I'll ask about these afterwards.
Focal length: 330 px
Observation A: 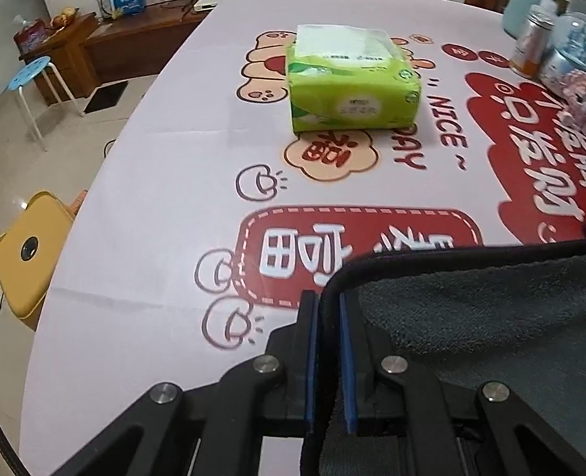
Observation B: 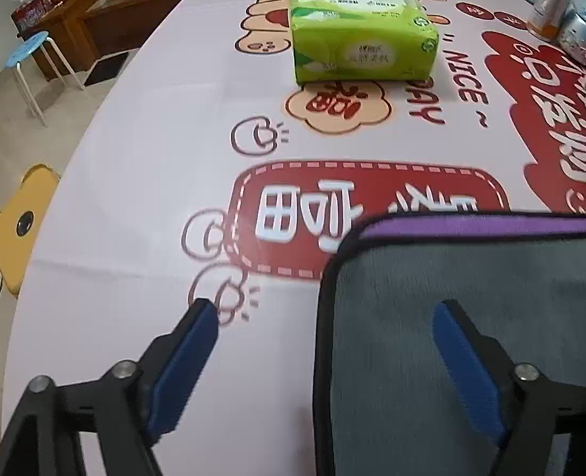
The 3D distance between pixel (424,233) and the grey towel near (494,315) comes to 7.4 cm.
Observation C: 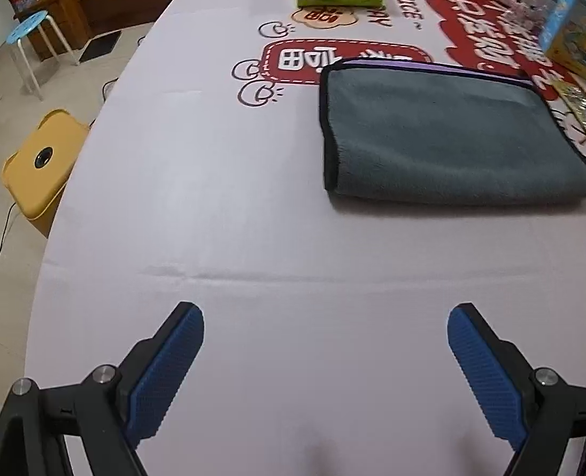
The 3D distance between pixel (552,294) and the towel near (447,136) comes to 18.3 cm.
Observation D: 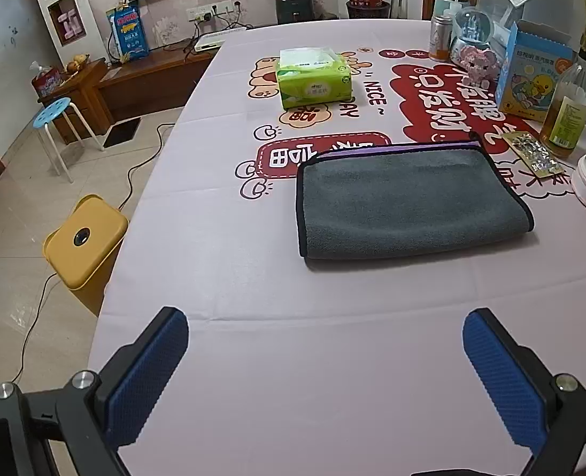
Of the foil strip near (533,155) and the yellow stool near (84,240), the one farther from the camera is the yellow stool.
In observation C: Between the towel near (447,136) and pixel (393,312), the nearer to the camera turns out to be pixel (393,312).
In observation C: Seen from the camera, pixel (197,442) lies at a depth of 19.8 cm.
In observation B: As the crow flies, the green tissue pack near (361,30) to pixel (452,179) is 14.7 cm.
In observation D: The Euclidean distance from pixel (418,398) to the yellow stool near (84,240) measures 100.6 cm.
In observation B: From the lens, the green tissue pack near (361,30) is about 23.4 cm away.
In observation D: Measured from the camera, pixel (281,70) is 55.7 cm away.
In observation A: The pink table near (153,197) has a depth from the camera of 30.8 cm.
